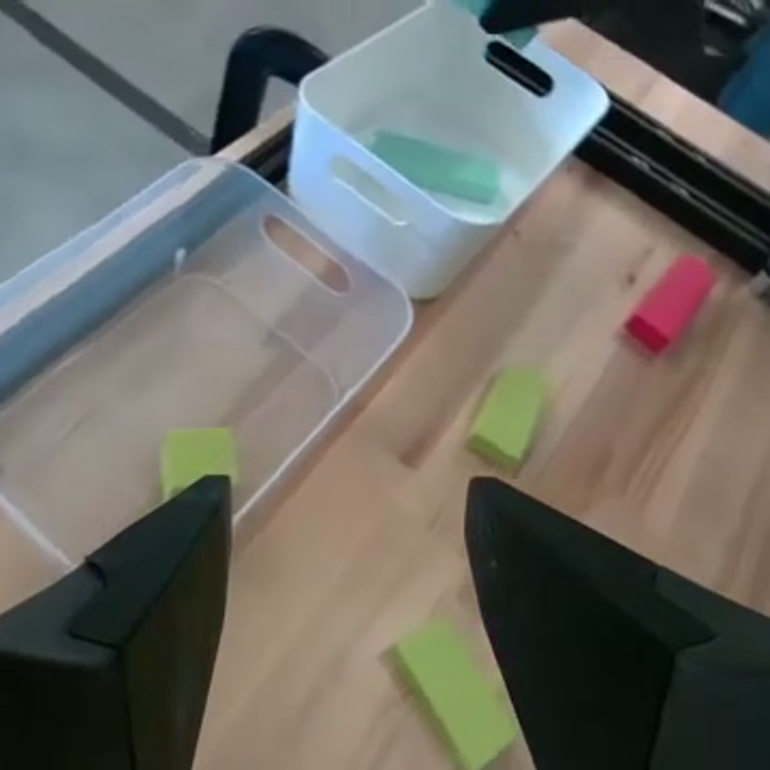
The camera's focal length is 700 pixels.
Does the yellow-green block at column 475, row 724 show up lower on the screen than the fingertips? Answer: yes
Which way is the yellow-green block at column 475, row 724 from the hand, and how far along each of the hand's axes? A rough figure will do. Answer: 7 centimetres right; 18 centimetres down; 14 centimetres forward
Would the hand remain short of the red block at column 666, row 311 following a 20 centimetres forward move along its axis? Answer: yes
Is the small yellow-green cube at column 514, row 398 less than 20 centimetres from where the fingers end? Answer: no
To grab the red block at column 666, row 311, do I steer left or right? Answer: right
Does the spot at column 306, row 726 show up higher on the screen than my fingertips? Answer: no
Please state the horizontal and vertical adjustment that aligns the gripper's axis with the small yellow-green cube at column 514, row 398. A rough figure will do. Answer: 11 centimetres right; 8 centimetres down
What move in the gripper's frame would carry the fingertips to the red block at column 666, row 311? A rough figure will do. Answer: 23 centimetres right; 5 centimetres down; 35 centimetres forward
